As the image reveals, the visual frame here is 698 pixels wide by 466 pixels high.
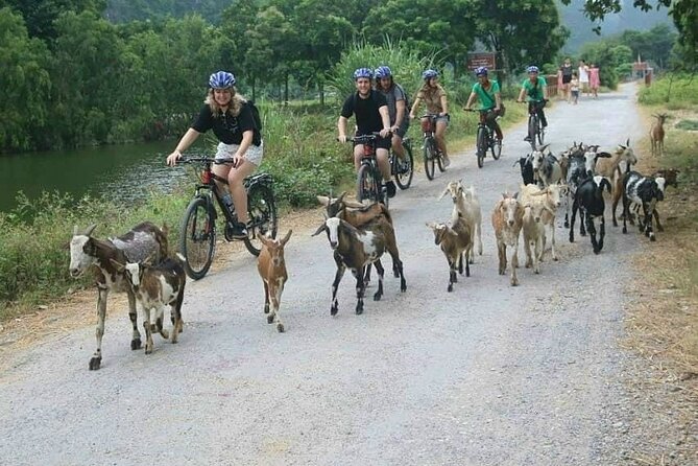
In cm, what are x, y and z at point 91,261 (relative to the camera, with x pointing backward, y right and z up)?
(-675, -208, -23)

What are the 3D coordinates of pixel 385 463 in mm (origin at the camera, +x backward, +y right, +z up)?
(-4785, 208, -1313)

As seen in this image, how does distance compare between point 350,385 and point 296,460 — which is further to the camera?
point 350,385

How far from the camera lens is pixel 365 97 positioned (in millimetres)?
11234

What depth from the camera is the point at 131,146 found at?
177ft

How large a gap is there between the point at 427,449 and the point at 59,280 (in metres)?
6.15

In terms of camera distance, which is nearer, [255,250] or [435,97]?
[255,250]

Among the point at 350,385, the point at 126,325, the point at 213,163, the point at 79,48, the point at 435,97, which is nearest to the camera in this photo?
the point at 350,385

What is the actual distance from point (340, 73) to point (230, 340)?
48.0 feet

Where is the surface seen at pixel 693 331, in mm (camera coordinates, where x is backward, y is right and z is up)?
(-6668, 2739, -784)

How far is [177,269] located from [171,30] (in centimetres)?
6408

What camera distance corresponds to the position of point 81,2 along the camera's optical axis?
62.8 m

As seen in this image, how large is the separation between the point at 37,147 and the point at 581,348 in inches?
2020

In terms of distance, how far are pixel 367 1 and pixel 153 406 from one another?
52.7 metres

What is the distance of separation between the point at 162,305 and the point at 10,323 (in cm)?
256

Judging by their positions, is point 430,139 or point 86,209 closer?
point 86,209

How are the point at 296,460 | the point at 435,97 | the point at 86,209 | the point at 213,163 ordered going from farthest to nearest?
the point at 435,97 → the point at 86,209 → the point at 213,163 → the point at 296,460

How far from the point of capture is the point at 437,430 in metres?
5.17

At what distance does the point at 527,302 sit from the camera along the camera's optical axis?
7.86m

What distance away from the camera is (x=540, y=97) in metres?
18.6

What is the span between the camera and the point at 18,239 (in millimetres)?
10086

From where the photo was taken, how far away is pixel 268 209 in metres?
10.9

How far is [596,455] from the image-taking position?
4758 millimetres
